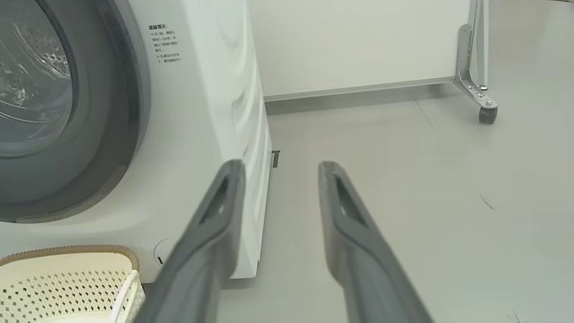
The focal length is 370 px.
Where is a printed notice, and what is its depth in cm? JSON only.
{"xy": [163, 37], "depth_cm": 42.0}
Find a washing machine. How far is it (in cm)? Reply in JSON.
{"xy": [14, 21], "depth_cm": 45.2}
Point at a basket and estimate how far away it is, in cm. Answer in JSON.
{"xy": [55, 298], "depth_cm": 61.8}
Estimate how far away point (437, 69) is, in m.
1.093
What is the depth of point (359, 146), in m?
0.970
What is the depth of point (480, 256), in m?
0.626
